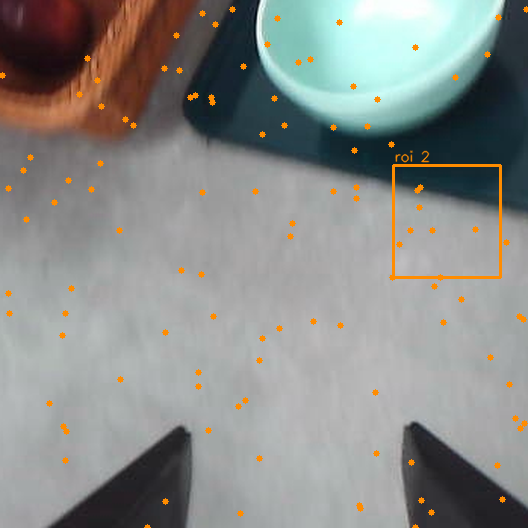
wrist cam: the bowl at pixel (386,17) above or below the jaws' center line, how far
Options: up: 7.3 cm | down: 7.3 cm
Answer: up: 7.3 cm
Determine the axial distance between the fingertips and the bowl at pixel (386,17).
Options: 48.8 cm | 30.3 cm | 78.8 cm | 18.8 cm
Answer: 30.3 cm
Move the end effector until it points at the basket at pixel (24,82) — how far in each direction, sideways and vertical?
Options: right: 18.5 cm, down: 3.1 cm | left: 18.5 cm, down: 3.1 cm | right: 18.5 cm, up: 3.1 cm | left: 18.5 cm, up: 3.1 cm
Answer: left: 18.5 cm, up: 3.1 cm
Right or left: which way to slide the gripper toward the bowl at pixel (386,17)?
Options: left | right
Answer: right
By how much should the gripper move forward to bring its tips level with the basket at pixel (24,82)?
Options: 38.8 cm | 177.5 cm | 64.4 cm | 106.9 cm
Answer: 38.8 cm
